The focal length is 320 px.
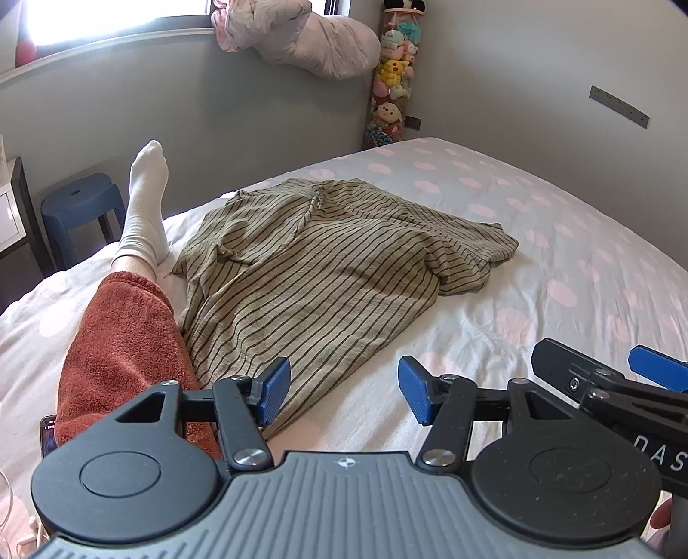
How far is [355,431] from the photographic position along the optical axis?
0.303m

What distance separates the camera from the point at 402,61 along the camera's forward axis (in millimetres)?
1732

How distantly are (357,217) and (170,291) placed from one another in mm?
343

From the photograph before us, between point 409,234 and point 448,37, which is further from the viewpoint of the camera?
point 448,37

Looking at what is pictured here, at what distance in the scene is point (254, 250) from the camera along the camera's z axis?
0.486 m

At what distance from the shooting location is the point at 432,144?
121.3cm

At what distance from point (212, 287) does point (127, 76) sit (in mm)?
1139

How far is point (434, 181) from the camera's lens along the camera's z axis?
82.7 cm

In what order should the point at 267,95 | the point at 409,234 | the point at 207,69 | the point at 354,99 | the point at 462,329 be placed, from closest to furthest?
the point at 462,329 < the point at 409,234 < the point at 207,69 < the point at 267,95 < the point at 354,99

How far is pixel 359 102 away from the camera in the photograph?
1924 millimetres

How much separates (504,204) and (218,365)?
793 mm

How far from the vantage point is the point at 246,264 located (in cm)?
45.8

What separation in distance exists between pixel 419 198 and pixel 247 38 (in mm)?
999

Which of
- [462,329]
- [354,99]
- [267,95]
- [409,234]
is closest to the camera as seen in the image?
[462,329]

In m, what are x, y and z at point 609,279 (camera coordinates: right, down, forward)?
(0.622, -0.024, 0.586)

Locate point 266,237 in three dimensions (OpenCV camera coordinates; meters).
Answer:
(-0.135, -0.087, 0.519)

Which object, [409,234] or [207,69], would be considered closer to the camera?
[409,234]

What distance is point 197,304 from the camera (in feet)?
1.312

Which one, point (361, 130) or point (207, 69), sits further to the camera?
point (361, 130)

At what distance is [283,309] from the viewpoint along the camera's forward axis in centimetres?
40.7

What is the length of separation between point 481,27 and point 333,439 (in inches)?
93.16

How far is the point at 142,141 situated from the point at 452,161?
1231 mm

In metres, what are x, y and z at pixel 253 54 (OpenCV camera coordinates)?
(-0.449, -1.115, 1.189)
